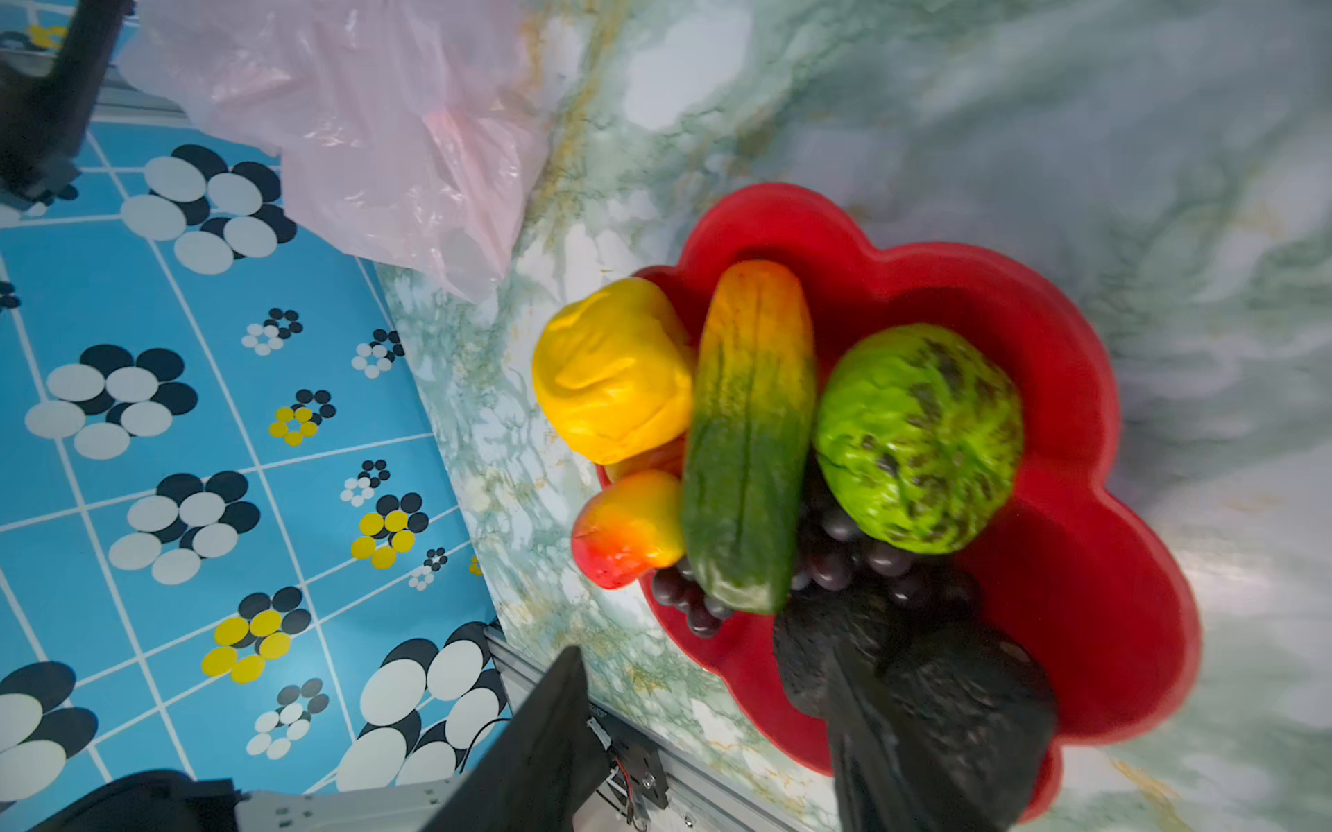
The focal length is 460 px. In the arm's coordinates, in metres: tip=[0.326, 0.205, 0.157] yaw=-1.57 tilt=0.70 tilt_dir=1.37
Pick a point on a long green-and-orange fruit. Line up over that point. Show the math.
Long green-and-orange fruit: pixel (756, 391)
Spot straight below the gripper: (849, 509)
Error right in the image ≈ -0.038 m
Error up in the image ≈ 0.030 m
Image right, in the arm's axes = (cos(yaw), sin(yaw)) = (cos(-1.57), sin(-1.57)) = (0.001, -1.000)
Image up, in the arm's axes = (-sin(yaw), cos(yaw)) = (1.000, 0.001)
Move = error right × image right + error up × image up = -0.038 × (0.001, -1.000) + 0.030 × (1.000, 0.001) = (0.030, 0.038) m
New position = tip + move = (0.326, 0.205) + (0.030, 0.038) = (0.356, 0.243) m
Length of the move = √(0.030² + 0.038²) = 0.048 m
Lined up before moving (within 0.02 m)? 0.048 ≥ 0.02, so no
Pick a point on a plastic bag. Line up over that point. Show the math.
Plastic bag: pixel (386, 93)
Spot straight below the gripper: (849, 509)
Error right in the image ≈ -0.289 m
Error up in the image ≈ 0.151 m
Image right, in the arm's axes = (cos(yaw), sin(yaw)) = (cos(-1.57), sin(-1.57)) = (0.001, -1.000)
Image up, in the arm's axes = (-sin(yaw), cos(yaw)) = (1.000, 0.001)
Move = error right × image right + error up × image up = -0.289 × (0.001, -1.000) + 0.151 × (1.000, 0.001) = (0.151, 0.289) m
New position = tip + move = (0.326, 0.205) + (0.151, 0.289) = (0.477, 0.494) m
Length of the move = √(0.151² + 0.289²) = 0.326 m
Lined up before moving (within 0.02 m)? 0.326 ≥ 0.02, so no
